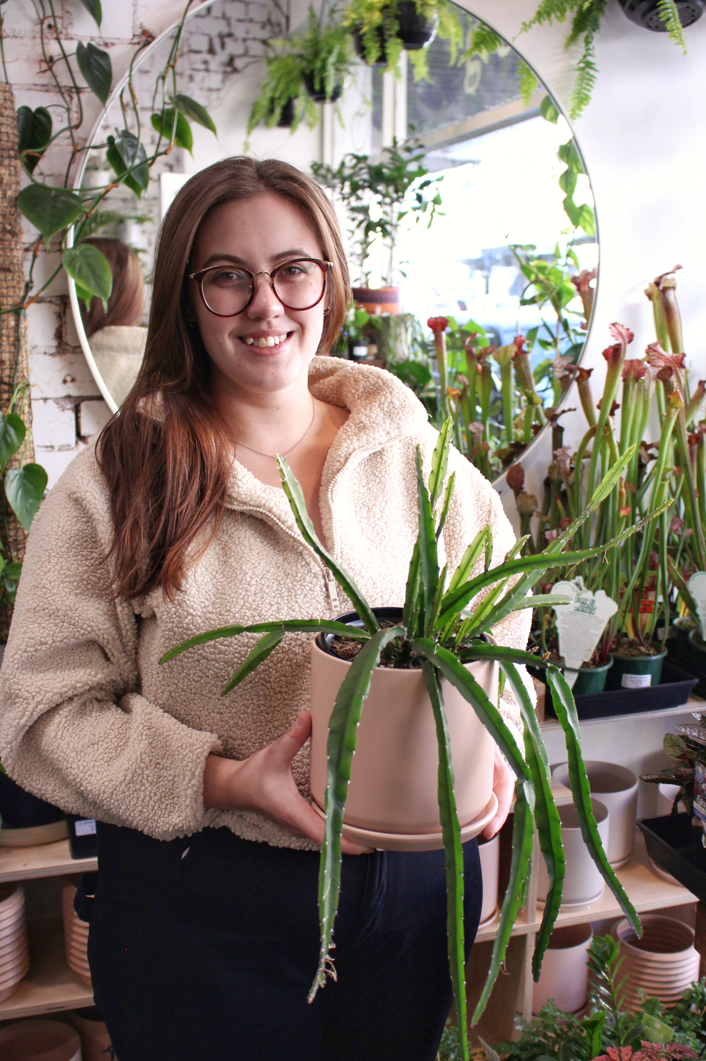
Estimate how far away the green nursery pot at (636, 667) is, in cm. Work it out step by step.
Endpoints: (606, 688), (666, 649)
Physical span ≈ 14.6 cm
Span in pixels = sqrt((666 - 606)^2 + (688 - 649)^2) = 72 px
Focal length ≈ 800 px
Distance from the camera = focal length * physical span / span in pixels = 800 * 14.6 / 72 = 162.2 cm
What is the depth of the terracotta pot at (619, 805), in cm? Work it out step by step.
Endpoints: (564, 763), (628, 859)
Physical span ≈ 25.1 cm
Span in pixels = sqrt((628 - 564)^2 + (859 - 763)^2) = 115 px
Distance from the camera = focal length * physical span / span in pixels = 800 * 25.1 / 115 = 174.6 cm
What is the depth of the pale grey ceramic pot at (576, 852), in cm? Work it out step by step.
Endpoints: (572, 803), (566, 904)
Physical span ≈ 20.4 cm
Span in pixels = sqrt((572 - 566)^2 + (904 - 803)^2) = 101 px
Distance from the camera = focal length * physical span / span in pixels = 800 * 20.4 / 101 = 161.6 cm
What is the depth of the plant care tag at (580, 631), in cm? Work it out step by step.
Endpoints: (612, 600), (566, 682)
Physical span ≈ 17.1 cm
Span in pixels = sqrt((612 - 566)^2 + (682 - 600)^2) = 94 px
Distance from the camera = focal length * physical span / span in pixels = 800 * 17.1 / 94 = 145.5 cm
